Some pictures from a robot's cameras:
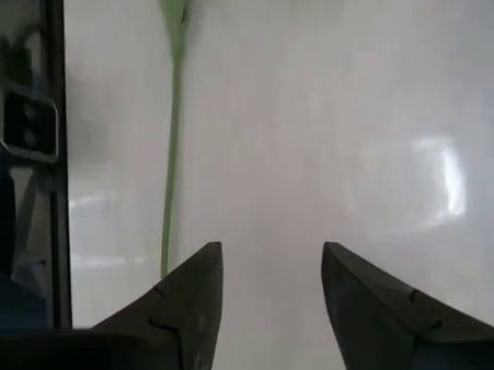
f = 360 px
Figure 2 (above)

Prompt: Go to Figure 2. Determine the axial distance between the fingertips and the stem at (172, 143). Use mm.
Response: 133

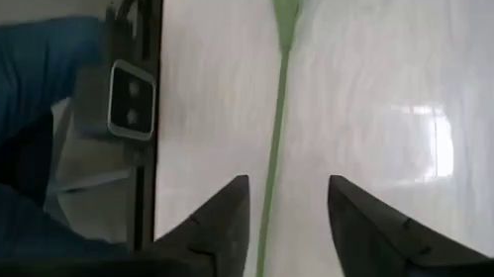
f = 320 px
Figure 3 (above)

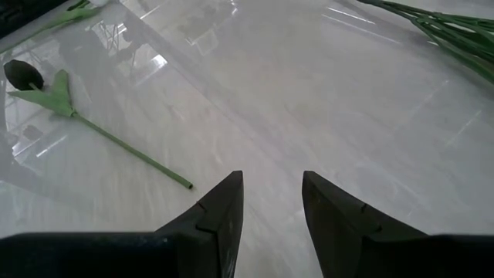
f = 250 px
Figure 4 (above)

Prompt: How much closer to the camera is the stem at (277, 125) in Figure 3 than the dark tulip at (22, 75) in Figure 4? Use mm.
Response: 93

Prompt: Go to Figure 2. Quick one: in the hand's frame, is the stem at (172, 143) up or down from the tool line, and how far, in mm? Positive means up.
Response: +9

